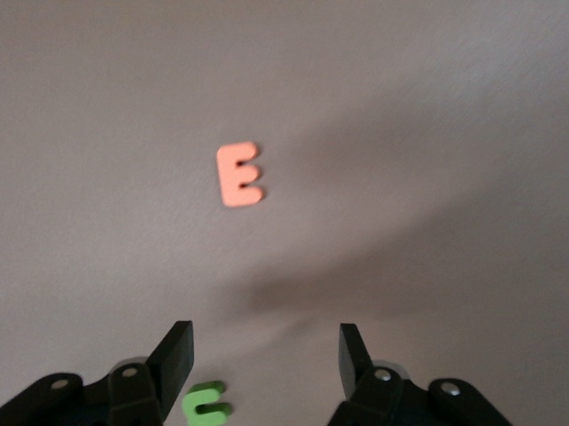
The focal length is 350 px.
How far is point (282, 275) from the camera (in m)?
0.193
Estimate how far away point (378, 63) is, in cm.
17.5
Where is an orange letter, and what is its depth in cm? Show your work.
Position in the image: (236, 175)
Edge pixels: (235, 143), (243, 205)
Size in the image = sqrt((243 - 235)^2 + (205 - 143)^2) = 63 px
Real size: about 3.3 cm
Distance from the camera = focal length * real size / size in the image = 350 * 3.3 / 63 = 18.3 cm
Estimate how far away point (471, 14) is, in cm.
16.9
